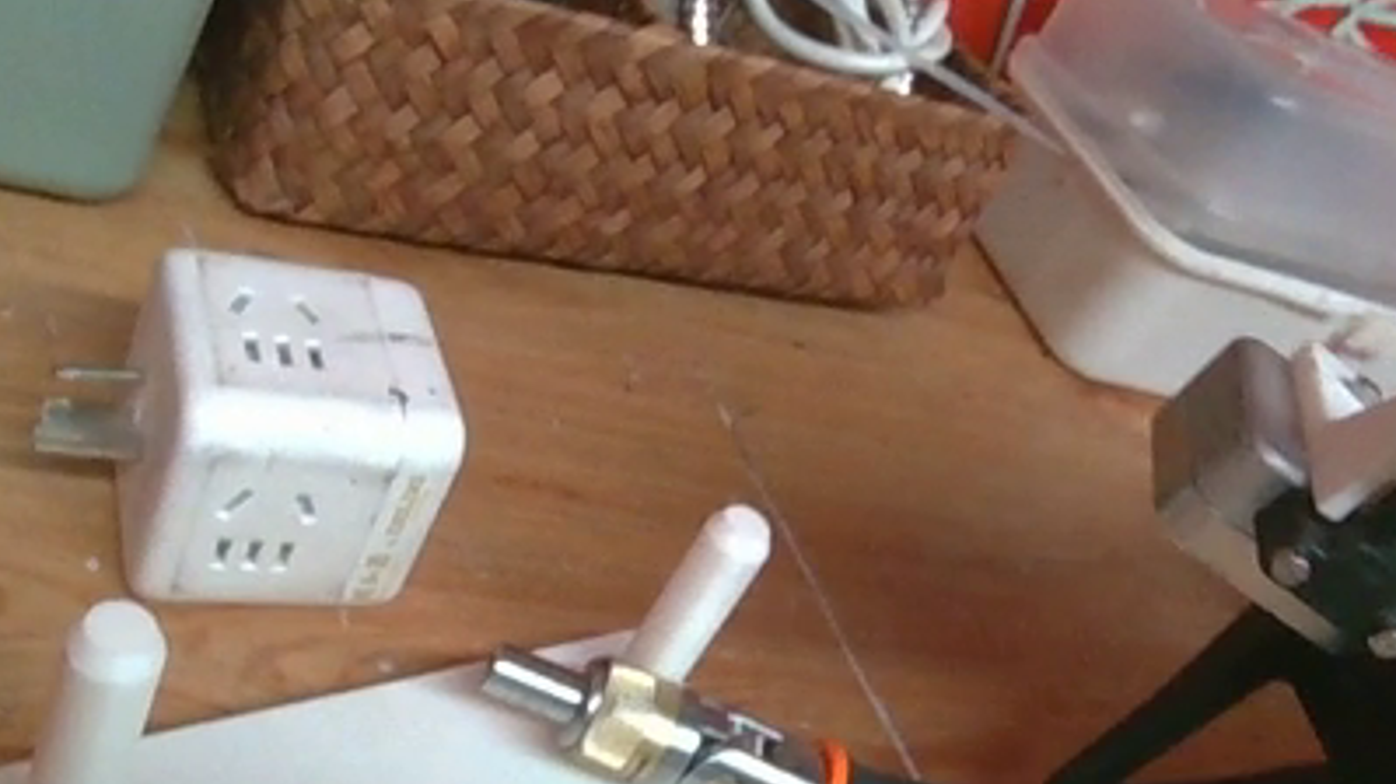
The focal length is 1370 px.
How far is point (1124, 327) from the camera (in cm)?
54.3
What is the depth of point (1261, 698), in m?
0.42
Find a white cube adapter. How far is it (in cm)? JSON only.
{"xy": [281, 425], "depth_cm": 25.8}
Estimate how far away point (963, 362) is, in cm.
52.8
